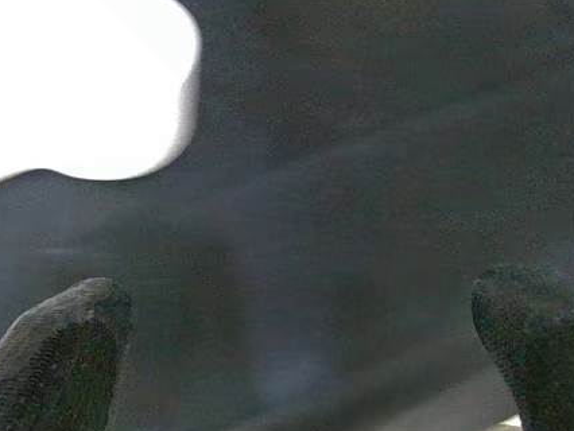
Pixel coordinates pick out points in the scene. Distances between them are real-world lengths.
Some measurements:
d(the spot at pixel [89, 309], the spot at pixel [488, 342]):
68 millimeters
the spot at pixel [100, 387] camera distance:
81 millimeters
camera-to-spot at pixel [99, 338] distance:
82 millimeters
closest to lens, the spot at pixel [227, 271] or the spot at pixel [89, 309]:
the spot at pixel [89, 309]
